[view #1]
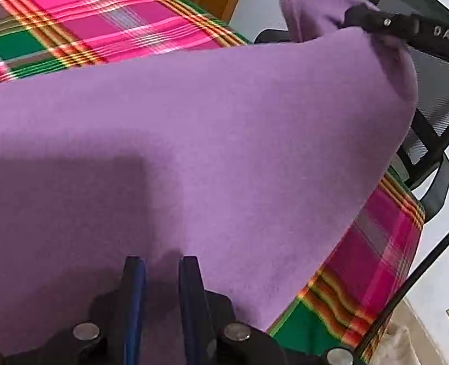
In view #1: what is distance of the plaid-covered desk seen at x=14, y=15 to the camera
~22.2 centimeters
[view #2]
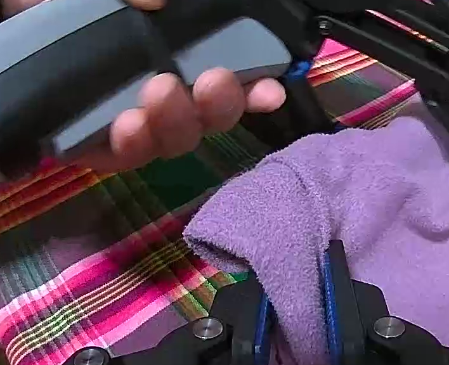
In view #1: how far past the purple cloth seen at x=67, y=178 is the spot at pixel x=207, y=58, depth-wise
~7.6 centimeters
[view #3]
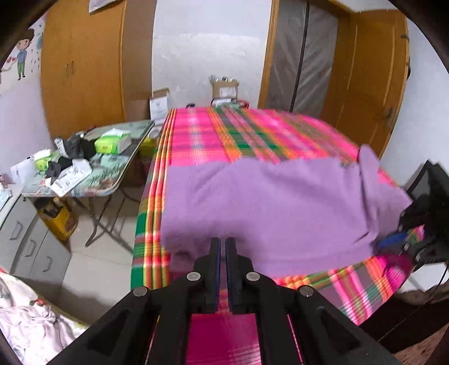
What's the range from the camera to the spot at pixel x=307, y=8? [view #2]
~14.0 centimeters
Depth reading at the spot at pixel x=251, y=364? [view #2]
~7.3 centimeters
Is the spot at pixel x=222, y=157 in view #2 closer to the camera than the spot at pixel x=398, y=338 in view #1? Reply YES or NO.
YES
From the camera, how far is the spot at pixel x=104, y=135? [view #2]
~10.6 centimeters
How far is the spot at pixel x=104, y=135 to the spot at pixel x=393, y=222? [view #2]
~10.7 centimeters
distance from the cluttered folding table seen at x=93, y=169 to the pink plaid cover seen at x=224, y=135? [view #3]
~47.7 centimeters
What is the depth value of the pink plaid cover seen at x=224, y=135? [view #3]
~42.2 centimeters
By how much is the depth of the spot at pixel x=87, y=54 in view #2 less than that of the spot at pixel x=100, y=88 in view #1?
6.9 centimeters
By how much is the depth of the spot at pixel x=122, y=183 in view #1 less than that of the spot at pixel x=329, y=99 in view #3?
126.2 centimeters
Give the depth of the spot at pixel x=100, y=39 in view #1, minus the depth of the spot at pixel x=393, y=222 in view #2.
9.9 centimeters
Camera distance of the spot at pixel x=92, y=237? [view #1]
~12.4 centimeters
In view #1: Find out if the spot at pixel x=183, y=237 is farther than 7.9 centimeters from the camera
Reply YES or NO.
YES
